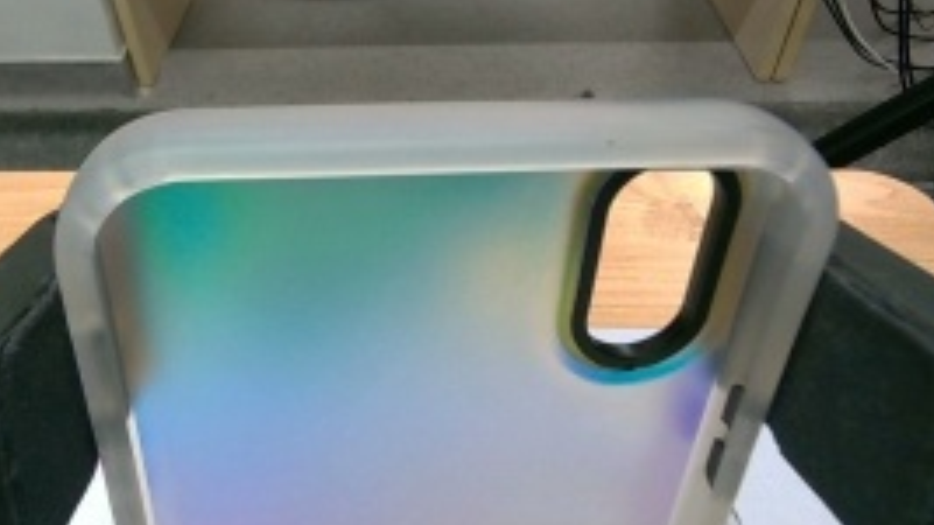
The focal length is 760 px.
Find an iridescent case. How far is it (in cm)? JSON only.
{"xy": [386, 442], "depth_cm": 8.4}
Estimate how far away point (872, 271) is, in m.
0.074
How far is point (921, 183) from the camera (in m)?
1.183
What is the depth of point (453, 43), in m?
1.546
